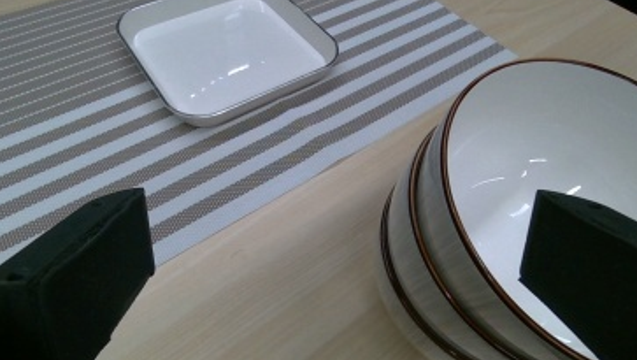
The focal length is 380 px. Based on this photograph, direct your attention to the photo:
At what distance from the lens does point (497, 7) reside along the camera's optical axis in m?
0.414

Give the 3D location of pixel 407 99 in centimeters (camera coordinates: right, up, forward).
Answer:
(7.4, 6.7, 32.1)

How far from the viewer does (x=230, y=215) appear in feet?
0.803

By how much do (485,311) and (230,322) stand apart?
13.9 cm

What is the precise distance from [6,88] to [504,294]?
362 mm

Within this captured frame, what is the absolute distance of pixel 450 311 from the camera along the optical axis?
13.4 cm

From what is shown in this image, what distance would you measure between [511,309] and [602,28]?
43.0 centimetres

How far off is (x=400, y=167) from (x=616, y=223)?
0.208 meters

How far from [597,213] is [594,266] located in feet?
0.035

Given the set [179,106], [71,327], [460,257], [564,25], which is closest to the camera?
[71,327]

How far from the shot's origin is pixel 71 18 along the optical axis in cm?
34.1

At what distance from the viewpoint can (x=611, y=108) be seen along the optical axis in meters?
0.163

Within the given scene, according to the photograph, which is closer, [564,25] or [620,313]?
[620,313]

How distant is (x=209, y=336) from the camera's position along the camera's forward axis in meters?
0.203

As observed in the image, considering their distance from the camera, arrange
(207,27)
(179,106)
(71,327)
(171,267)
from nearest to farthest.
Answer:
(71,327)
(171,267)
(179,106)
(207,27)

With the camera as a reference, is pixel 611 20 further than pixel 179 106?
Yes

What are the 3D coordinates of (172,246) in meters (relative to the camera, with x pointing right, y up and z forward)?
(-0.090, -0.041, 0.229)

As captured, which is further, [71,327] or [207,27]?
[207,27]

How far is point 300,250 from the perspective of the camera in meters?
0.237

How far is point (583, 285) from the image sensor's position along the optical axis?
0.077 meters

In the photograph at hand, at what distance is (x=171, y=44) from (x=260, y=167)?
0.153m

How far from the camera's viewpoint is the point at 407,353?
0.210m

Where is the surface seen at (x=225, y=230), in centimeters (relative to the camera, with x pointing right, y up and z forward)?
(-5.9, -3.2, 23.9)
